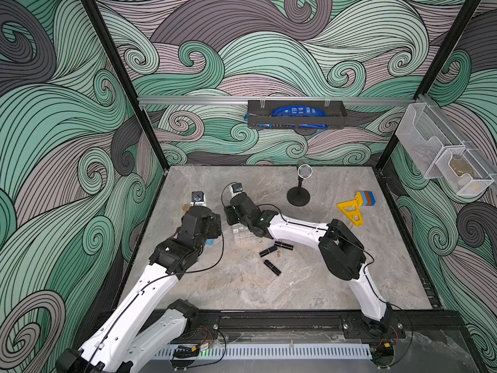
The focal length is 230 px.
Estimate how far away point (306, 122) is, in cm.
90.9
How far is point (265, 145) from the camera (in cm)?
118.1
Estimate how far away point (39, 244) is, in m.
0.569
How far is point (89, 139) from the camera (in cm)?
73.0
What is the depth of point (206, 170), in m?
1.225
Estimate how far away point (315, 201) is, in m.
1.092
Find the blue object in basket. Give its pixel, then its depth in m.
(288, 111), 0.944 m
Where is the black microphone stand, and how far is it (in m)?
(298, 196), 1.092 m
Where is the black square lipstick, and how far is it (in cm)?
(278, 272), 85.3 cm
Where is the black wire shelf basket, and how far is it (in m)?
(262, 114), 0.946 m
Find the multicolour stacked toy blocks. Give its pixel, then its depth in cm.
(368, 198), 106.1 cm
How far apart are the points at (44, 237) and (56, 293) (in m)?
0.163
